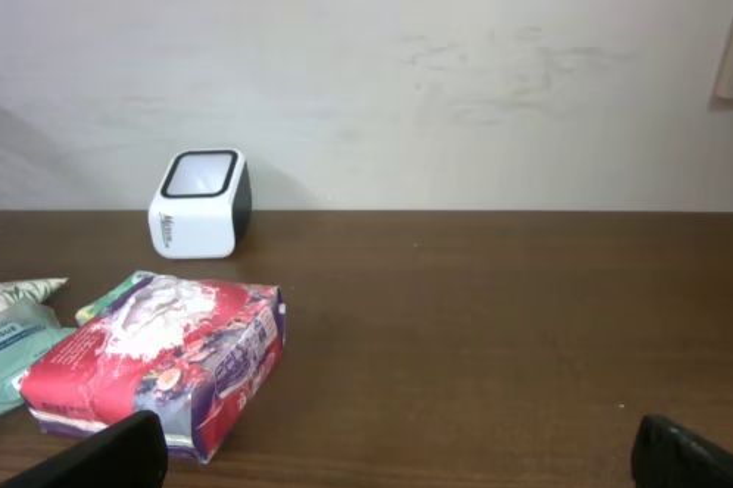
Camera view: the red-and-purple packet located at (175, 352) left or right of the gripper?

Left

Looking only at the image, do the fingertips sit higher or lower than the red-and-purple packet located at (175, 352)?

Lower

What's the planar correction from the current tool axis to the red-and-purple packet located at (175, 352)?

0.138 meters to the left and 0.102 meters down

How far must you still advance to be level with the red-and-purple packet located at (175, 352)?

0.173 meters

